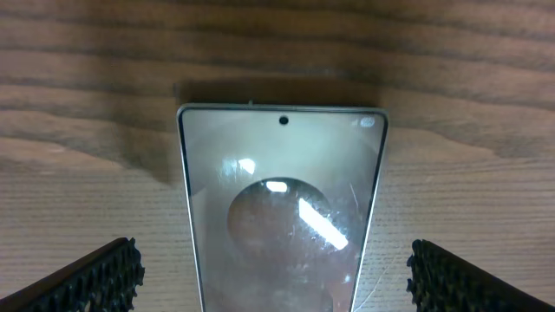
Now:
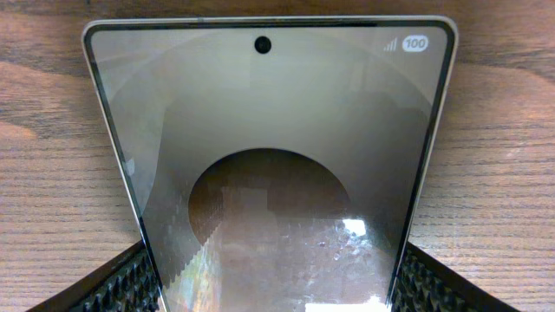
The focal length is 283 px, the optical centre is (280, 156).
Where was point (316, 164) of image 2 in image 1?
[308, 186]
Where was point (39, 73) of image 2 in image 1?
[133, 129]
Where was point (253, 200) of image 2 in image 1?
[267, 210]
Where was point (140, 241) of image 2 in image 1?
[188, 239]
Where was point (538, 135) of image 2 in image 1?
[443, 168]
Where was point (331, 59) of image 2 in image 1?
[318, 127]
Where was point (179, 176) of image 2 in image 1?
[220, 194]
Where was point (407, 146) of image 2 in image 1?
[363, 176]
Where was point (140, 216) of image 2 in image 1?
[193, 221]
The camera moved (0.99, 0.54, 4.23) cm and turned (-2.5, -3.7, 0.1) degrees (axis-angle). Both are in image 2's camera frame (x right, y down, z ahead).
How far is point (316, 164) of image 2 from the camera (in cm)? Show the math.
Same point in image 1: (308, 186)
Lens distortion: small
With the camera's turn undone = (308, 186) rotated by (2.5, 3.7, -0.1) degrees = (327, 174)
Disparity in x = 327 - 316 = 11 px
Pixels from centre = 327 - 280 = 47 px
Depth = (focal length × move right - pixels from centre × move ahead) / disparity = (283 × 0.99 - 47 × 4.23) / 11 = (280.17 - 198.81) / 11 = 81.36 / 11 = 7.4 cm
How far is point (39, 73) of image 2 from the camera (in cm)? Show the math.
Same point in image 1: (133, 129)
Lens distortion: small
With the camera's turn undone = (133, 129) rotated by (2.5, 3.7, -0.1) degrees = (155, 118)
Disparity in x = 155 - 39 = 116 px
Pixels from centre = 155 - 280 = -125 px
Depth = (focal length × move right - pixels from centre × move ahead) / disparity = (283 × 0.99 - (-125) × 4.23) / 116 = (280.17 - (-528.75)) / 116 = 808.92 / 116 = 7.0 cm
